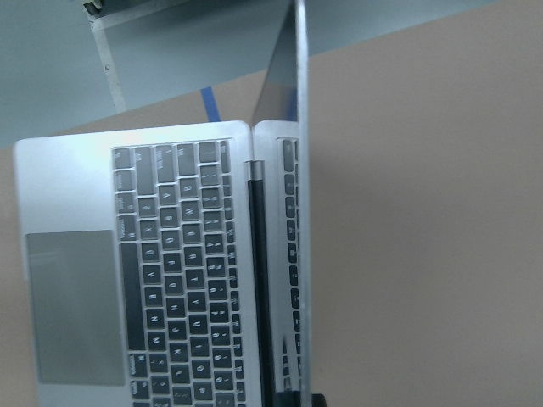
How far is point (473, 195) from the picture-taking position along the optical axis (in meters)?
0.34

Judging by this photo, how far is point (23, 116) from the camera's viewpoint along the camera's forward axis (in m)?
1.17

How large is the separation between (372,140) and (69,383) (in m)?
0.34

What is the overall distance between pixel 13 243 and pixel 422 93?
1.236 feet

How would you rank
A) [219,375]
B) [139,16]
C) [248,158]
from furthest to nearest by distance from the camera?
[139,16]
[219,375]
[248,158]

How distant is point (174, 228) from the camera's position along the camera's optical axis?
12.63 inches

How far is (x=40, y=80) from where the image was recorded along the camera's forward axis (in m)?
1.16

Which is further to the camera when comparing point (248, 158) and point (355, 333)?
point (355, 333)

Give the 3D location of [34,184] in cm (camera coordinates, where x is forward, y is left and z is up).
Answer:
(32.8, 19.8, 1.7)

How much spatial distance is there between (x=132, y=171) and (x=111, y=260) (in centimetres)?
7.7

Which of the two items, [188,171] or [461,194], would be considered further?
[461,194]

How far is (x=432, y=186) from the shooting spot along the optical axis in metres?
0.34

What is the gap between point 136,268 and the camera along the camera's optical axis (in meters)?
0.33

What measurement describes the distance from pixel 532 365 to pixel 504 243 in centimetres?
11.1

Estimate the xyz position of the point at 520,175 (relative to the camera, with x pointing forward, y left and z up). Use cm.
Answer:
(33.5, -21.2, 2.6)

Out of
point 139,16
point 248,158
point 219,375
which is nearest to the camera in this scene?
point 248,158

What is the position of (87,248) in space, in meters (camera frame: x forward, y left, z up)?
(0.328, 0.153, -0.036)

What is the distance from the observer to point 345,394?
0.35 meters

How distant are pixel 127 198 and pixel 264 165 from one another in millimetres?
118

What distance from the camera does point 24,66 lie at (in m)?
1.16

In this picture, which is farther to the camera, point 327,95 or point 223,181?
point 327,95

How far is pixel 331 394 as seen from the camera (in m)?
0.35

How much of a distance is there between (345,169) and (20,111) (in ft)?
3.87
